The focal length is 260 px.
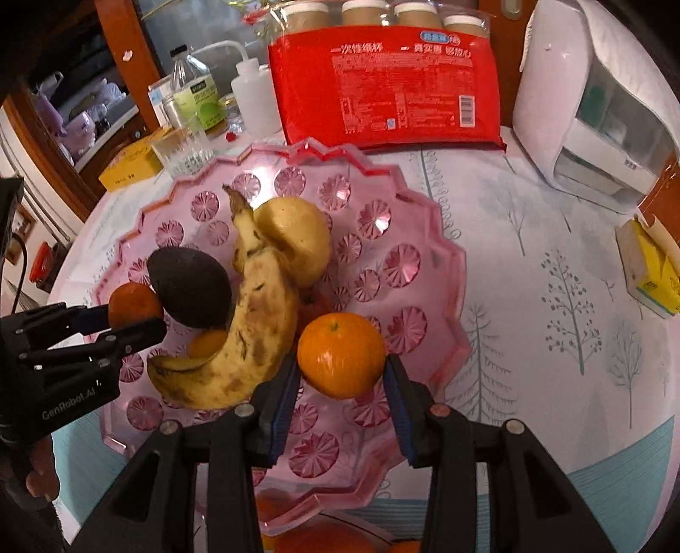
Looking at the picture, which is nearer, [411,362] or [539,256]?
[411,362]

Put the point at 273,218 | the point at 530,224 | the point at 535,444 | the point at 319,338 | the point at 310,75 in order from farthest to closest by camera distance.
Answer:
the point at 530,224 > the point at 310,75 > the point at 273,218 > the point at 319,338 > the point at 535,444

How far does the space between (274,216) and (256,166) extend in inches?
3.50

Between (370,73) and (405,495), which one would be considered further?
(370,73)

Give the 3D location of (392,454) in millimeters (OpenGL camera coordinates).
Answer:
(22, -67, -92)

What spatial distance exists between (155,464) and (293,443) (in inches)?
3.52

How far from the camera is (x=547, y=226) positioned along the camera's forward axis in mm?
217

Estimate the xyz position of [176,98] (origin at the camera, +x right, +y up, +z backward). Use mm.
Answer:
(-271, 320, -269)

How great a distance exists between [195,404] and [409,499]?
0.152 m

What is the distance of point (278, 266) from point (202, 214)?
140 mm

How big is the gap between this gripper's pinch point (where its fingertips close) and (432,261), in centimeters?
7.5

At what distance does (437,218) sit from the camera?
0.466ft

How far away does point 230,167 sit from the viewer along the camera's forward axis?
20.3 cm

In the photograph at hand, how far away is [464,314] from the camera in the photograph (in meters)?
0.186

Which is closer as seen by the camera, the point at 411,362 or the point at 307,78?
the point at 411,362

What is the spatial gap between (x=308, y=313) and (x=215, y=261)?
0.081m

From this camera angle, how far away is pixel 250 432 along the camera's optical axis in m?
0.067

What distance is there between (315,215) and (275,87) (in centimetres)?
19.3

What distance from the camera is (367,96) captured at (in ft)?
0.704

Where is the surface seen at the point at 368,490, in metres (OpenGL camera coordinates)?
(0.011, -0.081, -0.084)

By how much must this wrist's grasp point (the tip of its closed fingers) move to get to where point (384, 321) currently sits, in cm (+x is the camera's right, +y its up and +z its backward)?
(2.5, 1.9, -2.7)

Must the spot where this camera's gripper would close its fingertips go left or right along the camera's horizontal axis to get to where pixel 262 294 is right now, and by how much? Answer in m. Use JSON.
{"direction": "left", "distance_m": 0.039}

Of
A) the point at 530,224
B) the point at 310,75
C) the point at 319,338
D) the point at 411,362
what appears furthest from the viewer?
the point at 530,224

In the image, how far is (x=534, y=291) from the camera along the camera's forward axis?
7.34 inches

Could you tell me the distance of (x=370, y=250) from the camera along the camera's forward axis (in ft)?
0.592

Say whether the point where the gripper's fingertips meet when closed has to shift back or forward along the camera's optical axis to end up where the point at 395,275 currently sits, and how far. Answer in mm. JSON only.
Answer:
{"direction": "forward", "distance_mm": 33}

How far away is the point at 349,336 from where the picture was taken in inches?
3.98
